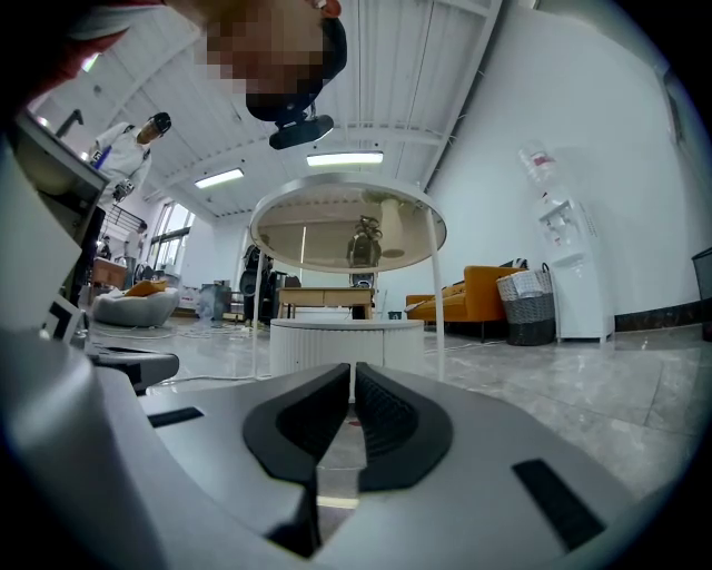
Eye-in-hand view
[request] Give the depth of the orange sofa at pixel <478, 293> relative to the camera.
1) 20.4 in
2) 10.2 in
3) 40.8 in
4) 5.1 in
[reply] 3) 40.8 in
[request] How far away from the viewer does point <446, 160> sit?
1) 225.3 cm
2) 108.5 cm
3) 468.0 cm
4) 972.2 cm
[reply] 1) 225.3 cm
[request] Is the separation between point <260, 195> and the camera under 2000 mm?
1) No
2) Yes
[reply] 1) No
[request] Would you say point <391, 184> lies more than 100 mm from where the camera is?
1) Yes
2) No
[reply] 1) Yes
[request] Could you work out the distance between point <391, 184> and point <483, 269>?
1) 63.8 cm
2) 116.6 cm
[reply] 2) 116.6 cm
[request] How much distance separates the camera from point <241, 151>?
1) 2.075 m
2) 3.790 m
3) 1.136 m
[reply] 1) 2.075 m
